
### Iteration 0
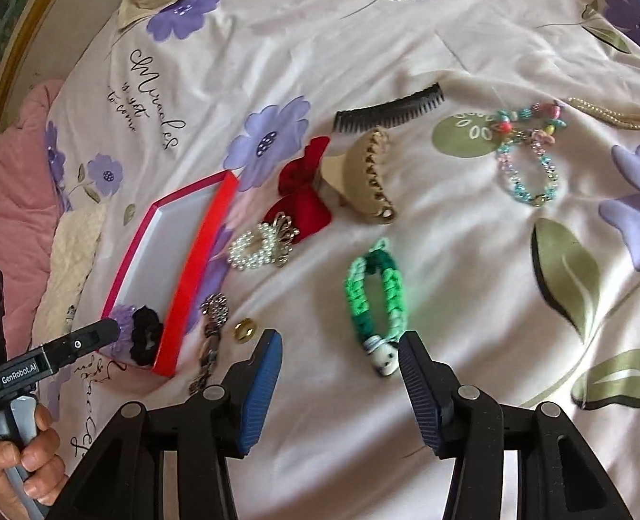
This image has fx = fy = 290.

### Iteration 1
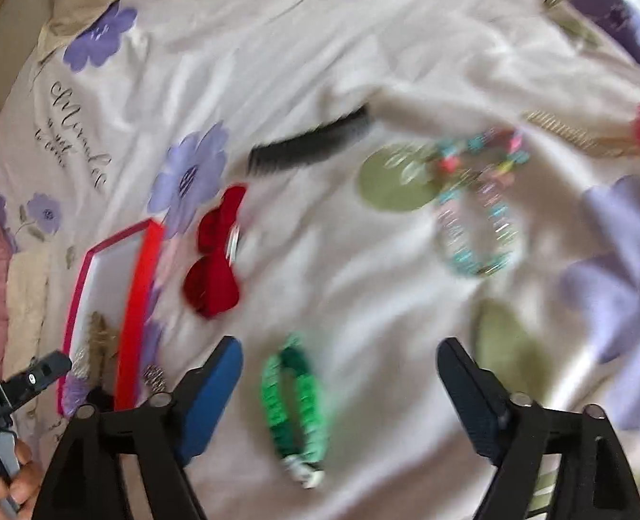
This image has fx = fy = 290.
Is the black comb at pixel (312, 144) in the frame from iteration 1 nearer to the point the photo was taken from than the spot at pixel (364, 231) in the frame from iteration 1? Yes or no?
No.
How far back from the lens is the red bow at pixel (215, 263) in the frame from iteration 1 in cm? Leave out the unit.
24.0
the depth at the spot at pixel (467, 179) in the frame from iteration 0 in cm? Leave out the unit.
20.1
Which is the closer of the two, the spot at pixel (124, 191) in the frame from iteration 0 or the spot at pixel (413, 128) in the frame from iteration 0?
spot at pixel (413, 128) in the frame from iteration 0
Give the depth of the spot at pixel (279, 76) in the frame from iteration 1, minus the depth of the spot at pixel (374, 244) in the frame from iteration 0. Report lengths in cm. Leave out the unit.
13.3
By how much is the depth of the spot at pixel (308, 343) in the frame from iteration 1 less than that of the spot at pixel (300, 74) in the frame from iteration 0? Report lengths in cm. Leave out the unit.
23.4
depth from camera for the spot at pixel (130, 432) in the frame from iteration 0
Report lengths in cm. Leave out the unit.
5.6
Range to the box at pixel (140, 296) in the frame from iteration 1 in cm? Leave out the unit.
29.9
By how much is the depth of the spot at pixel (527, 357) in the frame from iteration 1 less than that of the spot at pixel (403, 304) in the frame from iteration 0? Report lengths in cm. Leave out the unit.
5.0
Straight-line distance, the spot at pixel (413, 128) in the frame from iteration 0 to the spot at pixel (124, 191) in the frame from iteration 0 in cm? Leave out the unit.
68.8
